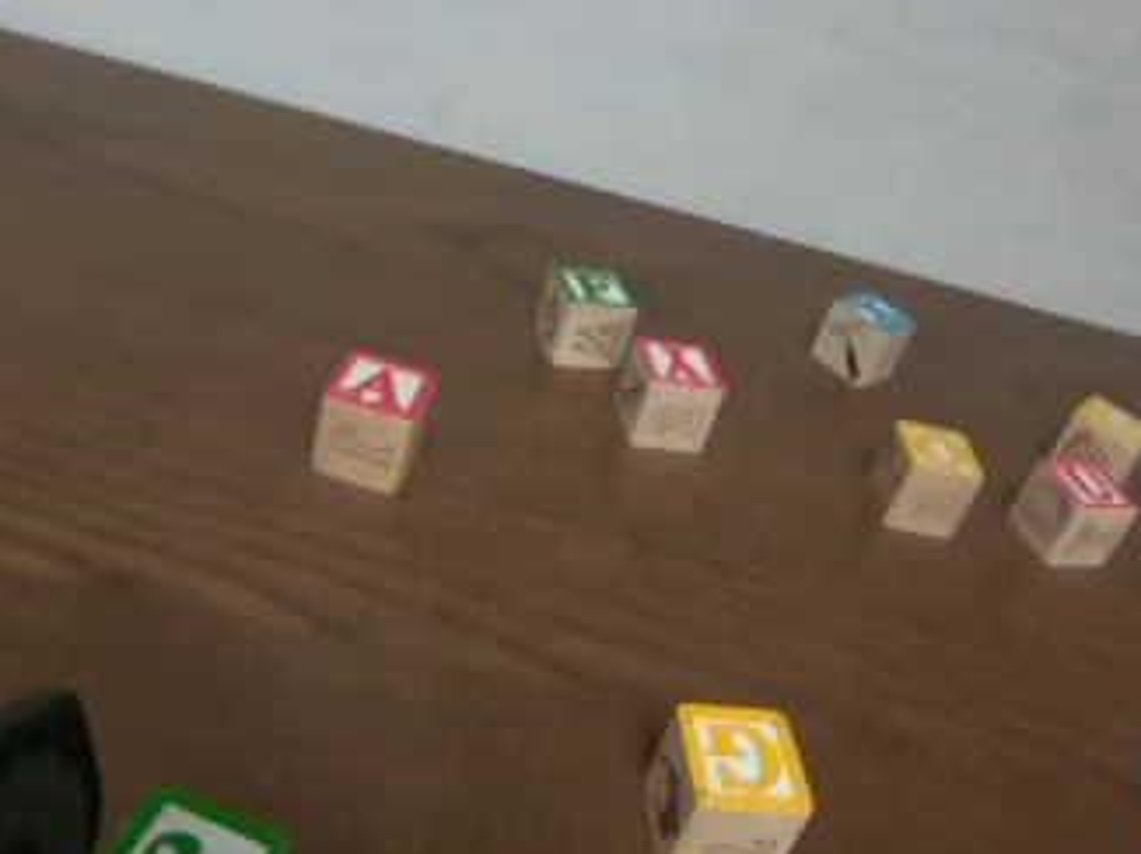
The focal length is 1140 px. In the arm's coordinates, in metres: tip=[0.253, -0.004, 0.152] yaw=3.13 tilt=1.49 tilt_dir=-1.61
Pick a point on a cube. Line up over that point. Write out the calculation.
Cube: at (729, 789)
Going straight down, the gripper lands: below the picture
Gap right in the picture ≈ 0.071 m
Gap up in the picture ≈ 0.115 m
Picture right, in the arm's axes = (cos(yaw), sin(yaw)) = (cos(3.13), sin(3.13)) = (-1.000, 0.012)
Picture up, in the arm's axes = (-sin(yaw), cos(yaw)) = (-0.012, -1.000)
Move = gap right × picture right + gap up × picture up = 0.071 × (-1.000, 0.012) + 0.115 × (-0.012, -1.000) = (-0.072, -0.114) m
Target = tip + move = (0.253, -0.004) + (-0.072, -0.114) = (0.181, -0.118) m
Distance to move = √((-0.072)² + (-0.114)²) = 0.135 m
Lined up before moving (within 0.02 m)? 0.135 ≥ 0.02, so no
